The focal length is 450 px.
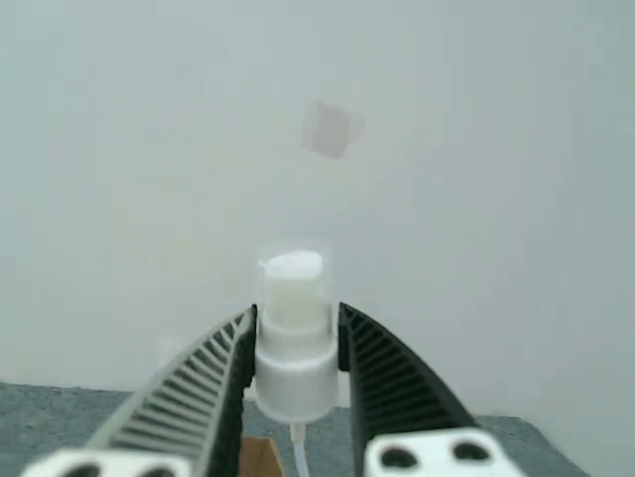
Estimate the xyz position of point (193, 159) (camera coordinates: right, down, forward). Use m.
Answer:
(-0.135, -0.090, 0.494)

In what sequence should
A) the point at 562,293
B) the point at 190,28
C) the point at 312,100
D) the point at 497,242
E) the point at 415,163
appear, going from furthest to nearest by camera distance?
1. the point at 562,293
2. the point at 497,242
3. the point at 415,163
4. the point at 312,100
5. the point at 190,28

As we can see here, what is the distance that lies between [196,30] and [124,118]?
11.7 centimetres

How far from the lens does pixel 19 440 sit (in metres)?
0.407

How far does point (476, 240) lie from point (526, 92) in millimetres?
218

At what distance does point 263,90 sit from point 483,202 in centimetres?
36.0

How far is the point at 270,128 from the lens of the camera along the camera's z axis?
51.5cm

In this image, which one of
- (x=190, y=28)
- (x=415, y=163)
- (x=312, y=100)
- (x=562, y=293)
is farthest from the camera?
(x=562, y=293)

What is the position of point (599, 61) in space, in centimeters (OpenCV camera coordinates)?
(42.0, -26.5, 66.1)

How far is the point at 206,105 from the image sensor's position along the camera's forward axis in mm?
484

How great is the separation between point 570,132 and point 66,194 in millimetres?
685

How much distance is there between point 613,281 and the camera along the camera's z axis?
28.19 inches

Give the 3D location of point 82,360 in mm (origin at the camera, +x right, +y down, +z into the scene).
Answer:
(-262, 134, 504)

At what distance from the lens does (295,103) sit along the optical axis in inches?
20.36

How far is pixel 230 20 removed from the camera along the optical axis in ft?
1.544

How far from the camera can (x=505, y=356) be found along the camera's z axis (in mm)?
765

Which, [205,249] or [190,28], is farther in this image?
[205,249]

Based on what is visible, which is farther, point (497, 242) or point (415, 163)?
point (497, 242)

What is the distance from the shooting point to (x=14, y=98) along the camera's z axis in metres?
0.422

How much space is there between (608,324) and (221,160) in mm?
645

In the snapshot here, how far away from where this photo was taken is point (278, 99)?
50.9 centimetres

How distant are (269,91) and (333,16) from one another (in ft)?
0.368

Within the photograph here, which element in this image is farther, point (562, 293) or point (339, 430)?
point (562, 293)
